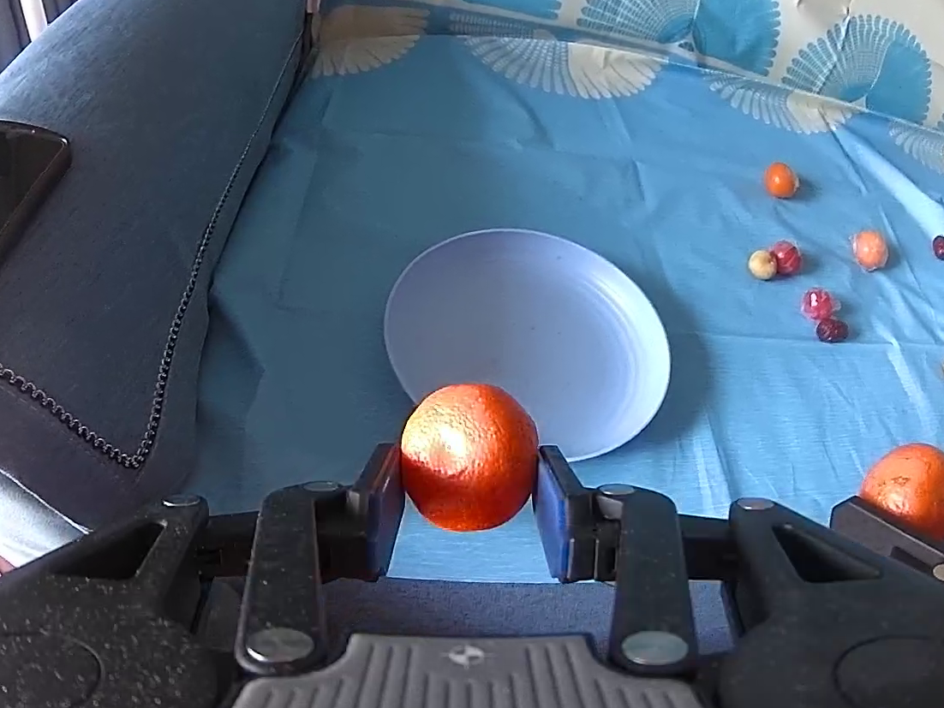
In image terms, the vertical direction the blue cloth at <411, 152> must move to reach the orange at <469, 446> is down.
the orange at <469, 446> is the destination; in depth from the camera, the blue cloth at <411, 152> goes closer
